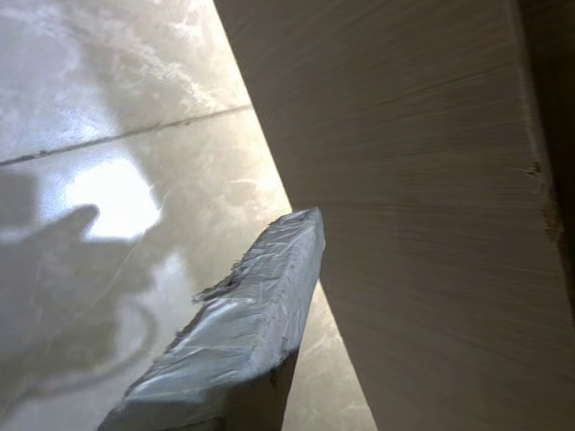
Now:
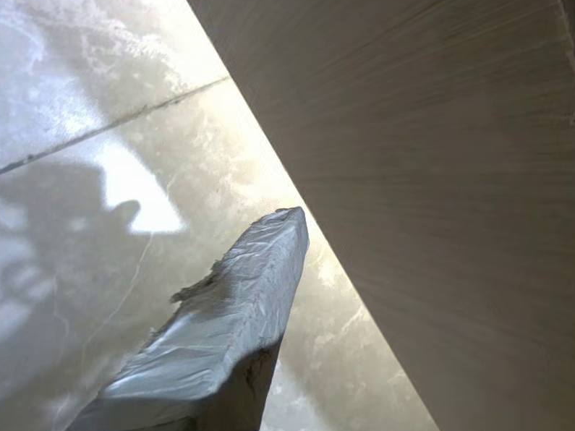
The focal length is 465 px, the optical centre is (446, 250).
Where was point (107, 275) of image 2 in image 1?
[89, 271]
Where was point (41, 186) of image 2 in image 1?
[46, 180]
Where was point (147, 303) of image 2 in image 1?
[122, 303]
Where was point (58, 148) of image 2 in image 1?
[70, 148]
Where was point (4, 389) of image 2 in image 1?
out of view
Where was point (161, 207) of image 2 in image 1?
[154, 216]
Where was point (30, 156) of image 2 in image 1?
[42, 152]
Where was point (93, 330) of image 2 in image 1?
[64, 323]
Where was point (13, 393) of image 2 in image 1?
out of view
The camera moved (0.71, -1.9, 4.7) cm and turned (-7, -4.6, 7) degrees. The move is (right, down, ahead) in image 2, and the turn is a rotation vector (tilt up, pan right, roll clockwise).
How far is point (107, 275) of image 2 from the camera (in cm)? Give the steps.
Same point in image 1: (89, 271)
Lens distortion: small
Without the rotation = (89, 271) rotated by (7, 4.6, -7) degrees = (147, 253)
Parallax in x = 147 - 107 = 40 px
Pixels from centre = 147 - 446 = -299 px
Depth = (focal length × move right - pixels from centre × move ahead) / parallax = (465 × 0.71 - (-299) × 4.7) / 40 = (330.15 - (-1405.3)) / 40 = 1735.45 / 40 = 43.4 cm
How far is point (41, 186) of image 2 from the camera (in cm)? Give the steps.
Same point in image 1: (46, 180)
Lens distortion: too large to triangulate
Estimated depth ≈ 39.4 cm
